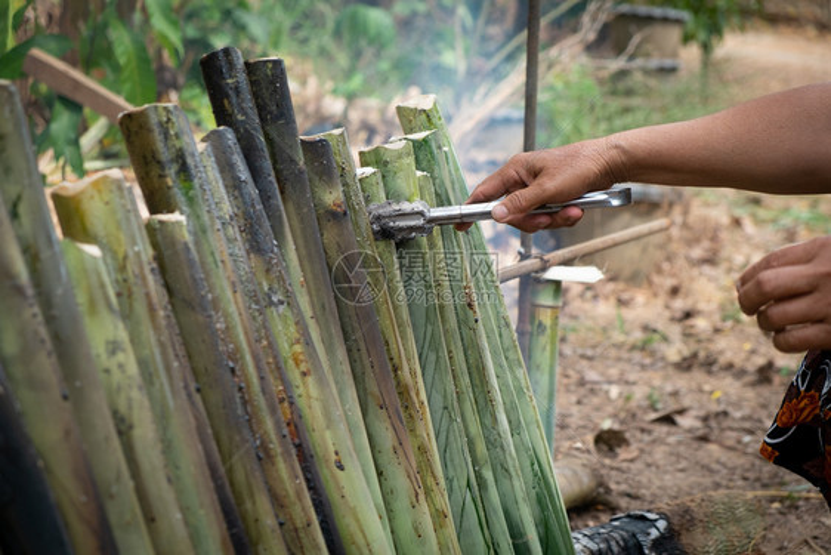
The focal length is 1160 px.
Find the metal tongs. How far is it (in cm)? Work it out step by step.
Pixel: (447, 215)
Opposite edges: (370, 221), (630, 197)
Size in pixels = sqrt((630 - 370)**2 + (221 - 197)**2) = 261 px
Real size ~ 26.2 cm
Depth = focal length * real size / size in pixels = 1160 * 26.2 / 261 = 116.4 cm
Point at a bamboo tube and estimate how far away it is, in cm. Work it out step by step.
Pixel: (311, 261)
Opposite edges: (218, 52), (377, 505)
Size in pixels = sqrt((377 - 218)**2 + (505 - 52)**2) = 480 px
Real size ~ 44.1 cm
Depth = focal length * real size / size in pixels = 1160 * 44.1 / 480 = 106.6 cm
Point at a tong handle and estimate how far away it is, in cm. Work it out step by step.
Pixel: (543, 209)
Opposite edges: (428, 216), (630, 196)
Size in pixels = sqrt((630 - 428)**2 + (216 - 196)**2) = 203 px
Real size ~ 20.9 cm
Depth = focal length * real size / size in pixels = 1160 * 20.9 / 203 = 119.4 cm
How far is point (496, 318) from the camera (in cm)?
131.4
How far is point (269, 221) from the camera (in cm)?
107.0
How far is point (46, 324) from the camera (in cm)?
90.1
